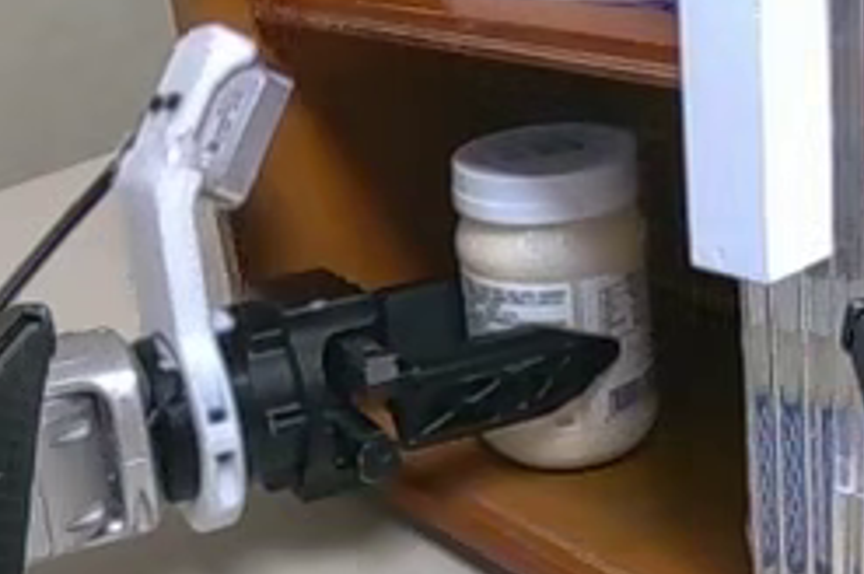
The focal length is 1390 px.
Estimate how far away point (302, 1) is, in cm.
39.4
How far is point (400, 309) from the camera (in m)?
0.384
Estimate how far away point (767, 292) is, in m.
0.282
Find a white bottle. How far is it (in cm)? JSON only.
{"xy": [547, 194], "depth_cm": 36.9}
